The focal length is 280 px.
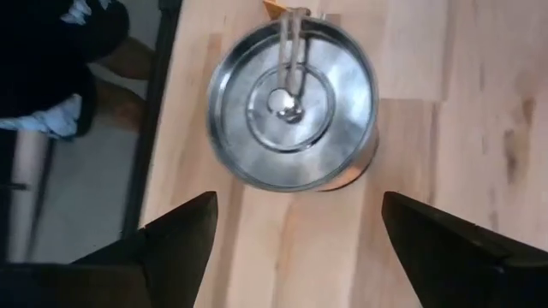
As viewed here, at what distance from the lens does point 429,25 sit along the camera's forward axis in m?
0.185

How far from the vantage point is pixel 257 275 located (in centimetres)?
20.2

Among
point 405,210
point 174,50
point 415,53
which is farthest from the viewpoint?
point 174,50

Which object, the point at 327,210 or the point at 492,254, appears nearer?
the point at 492,254

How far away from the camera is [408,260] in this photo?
0.292 feet

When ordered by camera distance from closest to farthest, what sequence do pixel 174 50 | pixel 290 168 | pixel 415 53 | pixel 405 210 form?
pixel 405 210, pixel 290 168, pixel 415 53, pixel 174 50

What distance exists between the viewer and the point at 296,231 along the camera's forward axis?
19.7cm

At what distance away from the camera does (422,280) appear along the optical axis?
82mm

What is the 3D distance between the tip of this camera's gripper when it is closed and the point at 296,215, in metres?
0.093

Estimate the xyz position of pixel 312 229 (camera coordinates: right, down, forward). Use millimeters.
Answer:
(24, 53, 193)

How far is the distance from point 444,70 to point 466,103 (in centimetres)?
2.5

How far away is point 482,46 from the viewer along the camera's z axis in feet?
0.566

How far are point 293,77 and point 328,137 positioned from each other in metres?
0.028

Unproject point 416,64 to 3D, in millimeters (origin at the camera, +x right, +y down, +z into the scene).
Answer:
(92, -60, 184)

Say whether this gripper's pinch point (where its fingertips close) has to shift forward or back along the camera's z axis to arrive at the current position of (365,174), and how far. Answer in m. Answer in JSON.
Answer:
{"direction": "forward", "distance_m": 0.077}

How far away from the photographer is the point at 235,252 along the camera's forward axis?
0.687 ft

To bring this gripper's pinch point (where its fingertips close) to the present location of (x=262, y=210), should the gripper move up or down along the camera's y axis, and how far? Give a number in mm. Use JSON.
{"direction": "down", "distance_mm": 23}

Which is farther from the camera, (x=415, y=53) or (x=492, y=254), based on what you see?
(x=415, y=53)

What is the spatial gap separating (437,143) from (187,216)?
0.524 feet

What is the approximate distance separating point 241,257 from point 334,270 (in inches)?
2.73

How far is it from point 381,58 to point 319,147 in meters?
0.119

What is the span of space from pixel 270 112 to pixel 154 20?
0.738 ft

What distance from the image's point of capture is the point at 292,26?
117mm

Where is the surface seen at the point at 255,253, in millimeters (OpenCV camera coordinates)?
(-17, 74, 204)

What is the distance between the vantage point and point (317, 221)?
19.3cm

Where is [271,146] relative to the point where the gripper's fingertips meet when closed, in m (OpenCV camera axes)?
(-0.013, -0.021, 0.004)
